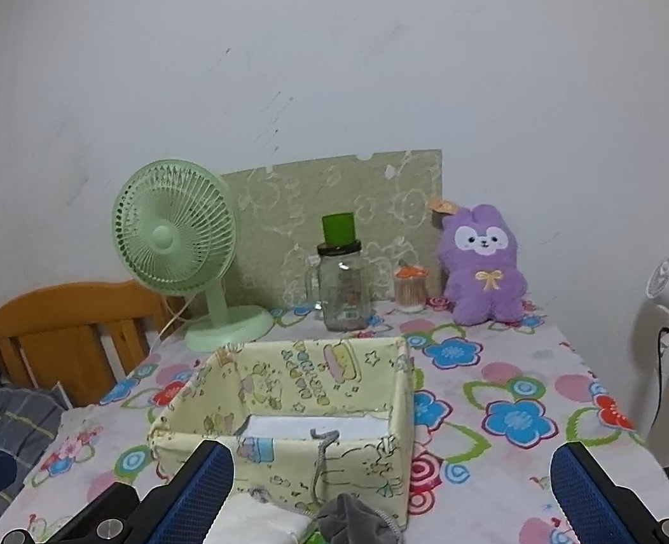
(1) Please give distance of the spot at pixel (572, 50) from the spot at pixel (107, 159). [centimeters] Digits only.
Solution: 99.3
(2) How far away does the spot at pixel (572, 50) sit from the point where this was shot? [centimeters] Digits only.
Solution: 57.5
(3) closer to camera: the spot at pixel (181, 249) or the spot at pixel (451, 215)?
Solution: spot at pixel (181, 249)
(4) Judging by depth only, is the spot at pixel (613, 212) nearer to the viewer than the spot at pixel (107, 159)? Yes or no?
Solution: Yes
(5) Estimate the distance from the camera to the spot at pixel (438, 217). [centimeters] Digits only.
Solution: 71.1
